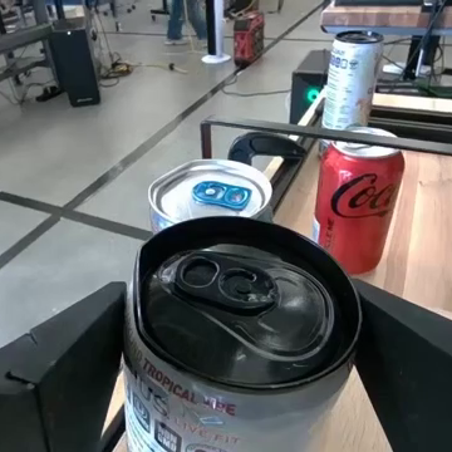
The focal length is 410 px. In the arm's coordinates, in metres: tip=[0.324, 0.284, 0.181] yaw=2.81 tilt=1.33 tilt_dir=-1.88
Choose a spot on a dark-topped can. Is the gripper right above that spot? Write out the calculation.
Dark-topped can: pixel (242, 329)
Where the gripper would land: (237, 300)
Gap right in the image ≈ 0.001 m
Gap up in the image ≈ -0.018 m
Image right, in the arm's axes = (cos(yaw), sin(yaw)) = (cos(2.81), sin(2.81)) = (-0.946, 0.326)
Image up, in the arm's axes = (-sin(yaw), cos(yaw)) = (-0.326, -0.946)
Move = gap right × image right + gap up × image up = 0.001 × (-0.946, 0.326) + (-0.018) × (-0.326, -0.946) = (0.005, 0.017) m
Target = tip + move = (0.324, 0.284) + (0.005, 0.017) = (0.329, 0.301) m
Length of the move = √(0.005² + 0.017²) = 0.018 m
Lined up (within 0.02 m)? 0.018 < 0.02, so yes
